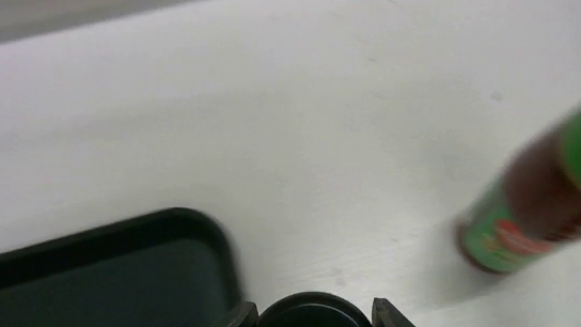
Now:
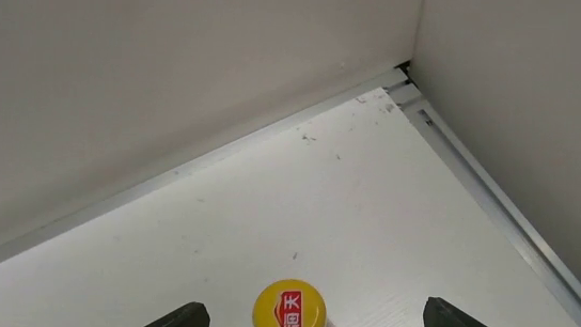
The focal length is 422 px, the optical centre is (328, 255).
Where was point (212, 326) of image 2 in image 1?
[378, 153]
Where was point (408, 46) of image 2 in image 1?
out of view
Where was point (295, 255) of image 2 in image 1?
[496, 97]
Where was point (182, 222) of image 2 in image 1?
[360, 22]
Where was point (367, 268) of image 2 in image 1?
out of view
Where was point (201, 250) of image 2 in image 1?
[379, 61]
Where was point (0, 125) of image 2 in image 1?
out of view
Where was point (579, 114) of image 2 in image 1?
out of view
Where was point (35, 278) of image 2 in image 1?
[174, 45]
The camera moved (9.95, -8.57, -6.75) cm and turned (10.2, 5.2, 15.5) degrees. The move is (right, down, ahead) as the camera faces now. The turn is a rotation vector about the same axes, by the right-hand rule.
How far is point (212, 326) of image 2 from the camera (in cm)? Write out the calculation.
Match in image 1: (378, 153)
Lens distortion: small
With the camera's turn undone = (378, 153) rotated by (-10.2, -5.2, -15.5) degrees = (321, 225)
Disparity in x = 321 - 212 = 109 px
Pixels from centre = 321 - 328 = -7 px
Depth = (focal length * move right - pixels from centre * move ahead) / disparity = (422 * 9.95 - (-7) * (-6.75)) / 109 = (4198.9 - 47.25) / 109 = 4151.65 / 109 = 38.1 cm
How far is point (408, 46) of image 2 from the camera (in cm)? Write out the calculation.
Match in image 1: out of view, so can't triangulate
Depth by eye: about 49.0 cm
